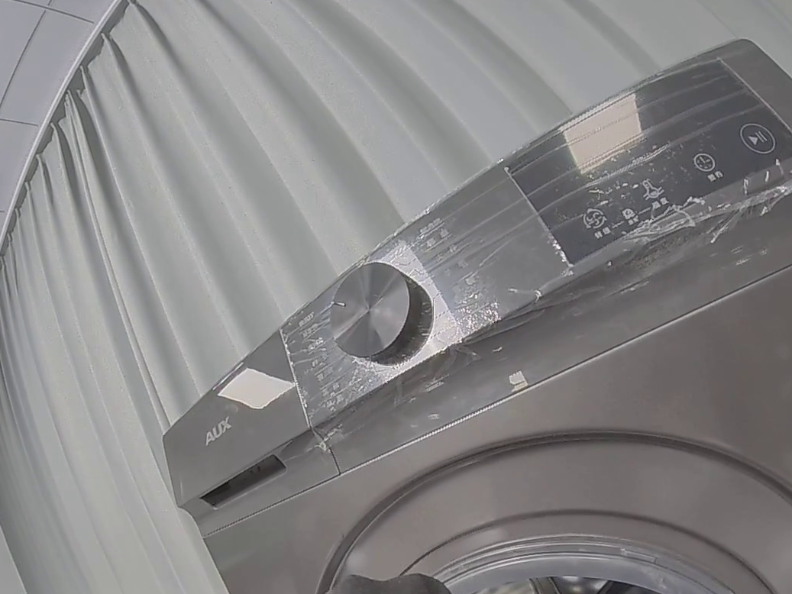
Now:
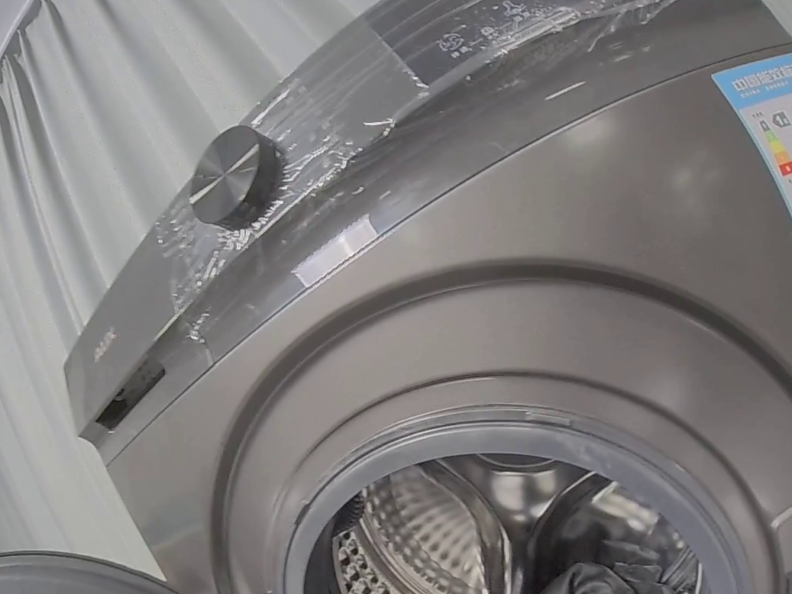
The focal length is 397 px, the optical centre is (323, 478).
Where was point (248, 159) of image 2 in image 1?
[392, 298]
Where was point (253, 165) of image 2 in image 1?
[400, 308]
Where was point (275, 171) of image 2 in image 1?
[419, 316]
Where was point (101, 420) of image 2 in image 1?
[207, 497]
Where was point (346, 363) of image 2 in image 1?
[466, 489]
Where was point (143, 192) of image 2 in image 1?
[212, 246]
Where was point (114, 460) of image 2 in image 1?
[215, 533]
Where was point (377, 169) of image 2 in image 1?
[518, 332]
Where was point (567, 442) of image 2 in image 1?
[650, 573]
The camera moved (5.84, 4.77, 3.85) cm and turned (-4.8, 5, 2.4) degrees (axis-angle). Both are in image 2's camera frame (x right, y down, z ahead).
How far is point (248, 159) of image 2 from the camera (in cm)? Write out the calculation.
In image 1: (392, 298)
Lens distortion: too large to triangulate
Estimated depth ~ 17.4 cm
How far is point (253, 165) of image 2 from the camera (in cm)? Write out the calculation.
In image 1: (400, 308)
Lens distortion: too large to triangulate
Estimated depth ~ 17.3 cm
